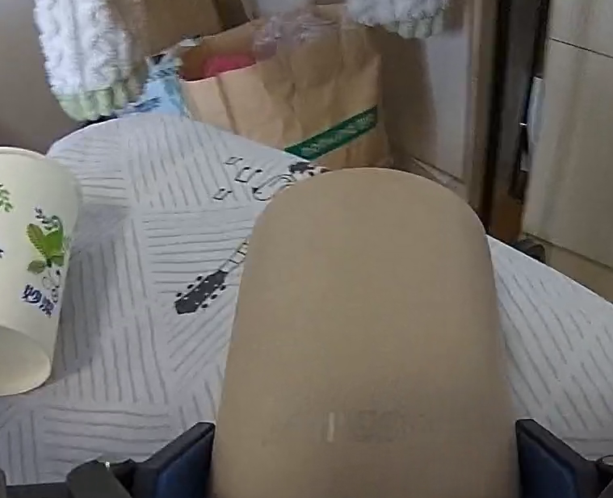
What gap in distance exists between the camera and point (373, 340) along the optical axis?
117mm

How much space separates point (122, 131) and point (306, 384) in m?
0.25

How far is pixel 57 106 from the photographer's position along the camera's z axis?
1.34m

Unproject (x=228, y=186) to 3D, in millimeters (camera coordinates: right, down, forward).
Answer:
(-36, -30, 280)

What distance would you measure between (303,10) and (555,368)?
91.6 cm

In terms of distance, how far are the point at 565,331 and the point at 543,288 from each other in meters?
0.02

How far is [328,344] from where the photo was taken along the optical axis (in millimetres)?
118

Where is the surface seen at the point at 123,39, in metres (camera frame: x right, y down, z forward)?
(-0.262, -0.297, 0.789)

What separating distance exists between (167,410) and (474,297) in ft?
0.39

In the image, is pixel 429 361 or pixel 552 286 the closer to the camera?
pixel 429 361

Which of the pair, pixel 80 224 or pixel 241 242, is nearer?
pixel 241 242

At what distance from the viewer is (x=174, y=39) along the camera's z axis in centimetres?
120.9

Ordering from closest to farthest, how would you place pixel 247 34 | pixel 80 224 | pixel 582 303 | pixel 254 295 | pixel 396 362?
1. pixel 396 362
2. pixel 254 295
3. pixel 582 303
4. pixel 80 224
5. pixel 247 34

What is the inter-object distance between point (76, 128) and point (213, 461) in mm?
1455

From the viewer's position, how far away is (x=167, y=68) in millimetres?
1049

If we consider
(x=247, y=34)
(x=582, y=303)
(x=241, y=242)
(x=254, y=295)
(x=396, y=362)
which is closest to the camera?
(x=396, y=362)

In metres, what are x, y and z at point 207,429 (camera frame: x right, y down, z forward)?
(-0.022, 0.039, 0.126)

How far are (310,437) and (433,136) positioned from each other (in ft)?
3.70

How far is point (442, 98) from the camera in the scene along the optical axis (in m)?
1.10

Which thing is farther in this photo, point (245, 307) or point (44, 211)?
point (44, 211)

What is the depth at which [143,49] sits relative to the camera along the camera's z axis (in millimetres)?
839

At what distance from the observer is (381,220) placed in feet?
0.46

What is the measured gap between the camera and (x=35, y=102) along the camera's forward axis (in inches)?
50.91
